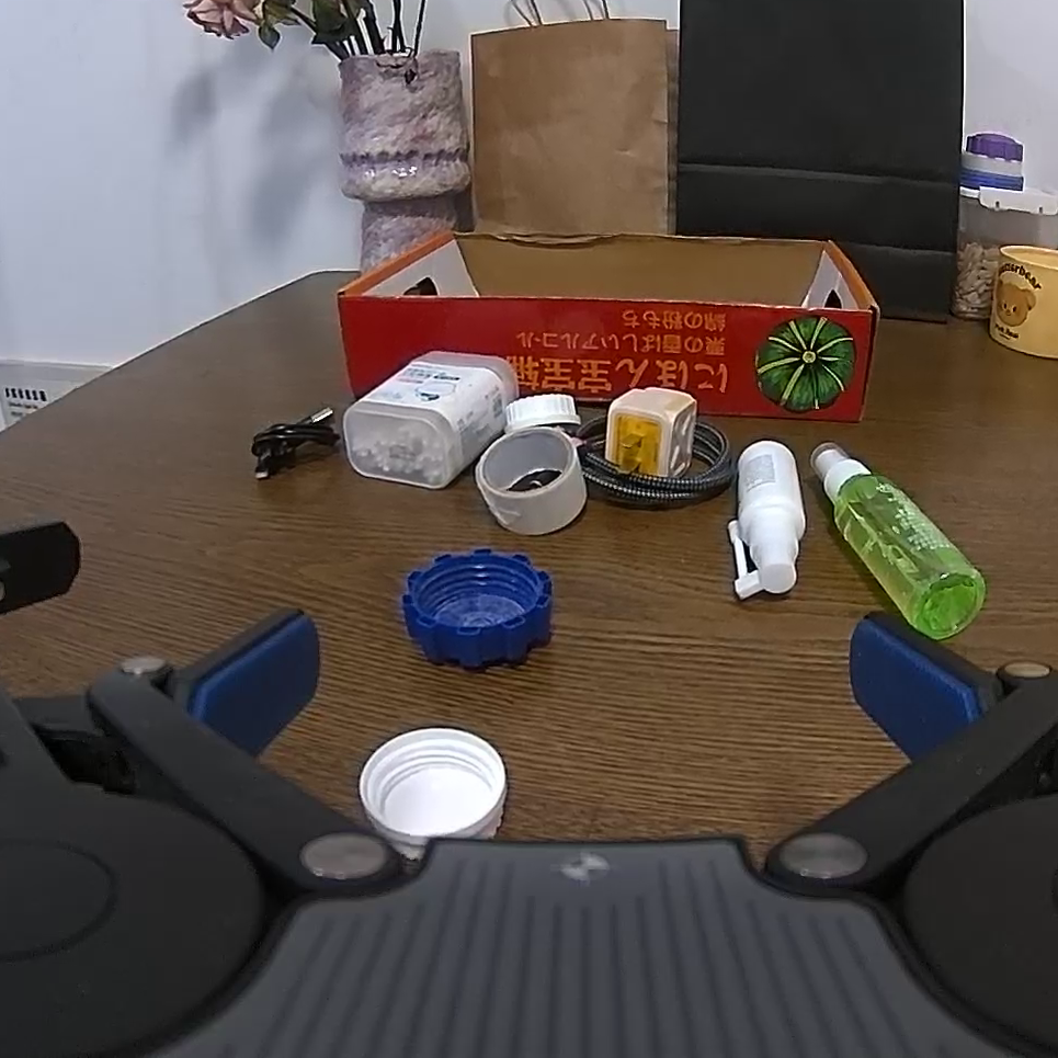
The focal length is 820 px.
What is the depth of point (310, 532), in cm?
37.4
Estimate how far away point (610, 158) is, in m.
0.771
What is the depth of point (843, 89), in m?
0.656
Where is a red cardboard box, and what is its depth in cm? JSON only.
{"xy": [606, 356], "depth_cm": 49.4}
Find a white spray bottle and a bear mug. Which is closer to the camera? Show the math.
White spray bottle: pixel (766, 509), depth ≈ 34.1 cm
Bear mug: pixel (1042, 303), depth ≈ 59.9 cm
Compare the depths: 34.1 < 59.9
Answer: white spray bottle
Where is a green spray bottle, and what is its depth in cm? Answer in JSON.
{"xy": [898, 544], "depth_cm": 30.7}
